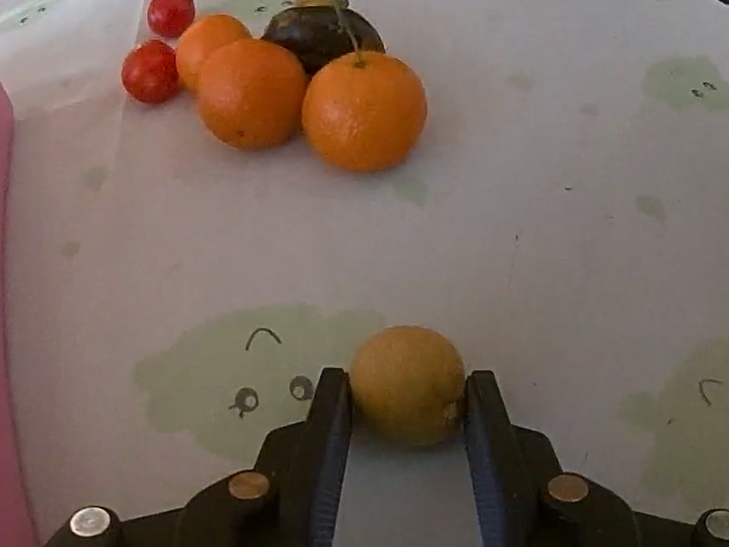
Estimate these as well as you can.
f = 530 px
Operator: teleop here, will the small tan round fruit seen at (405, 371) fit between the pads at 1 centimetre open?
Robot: No.
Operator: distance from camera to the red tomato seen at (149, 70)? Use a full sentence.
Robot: In this image, the depth of the red tomato seen at (149, 70) is roughly 19.0 centimetres.
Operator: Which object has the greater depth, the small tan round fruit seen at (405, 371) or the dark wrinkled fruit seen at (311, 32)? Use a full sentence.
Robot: Between the small tan round fruit seen at (405, 371) and the dark wrinkled fruit seen at (311, 32), the greater distance from the camera belongs to the dark wrinkled fruit.
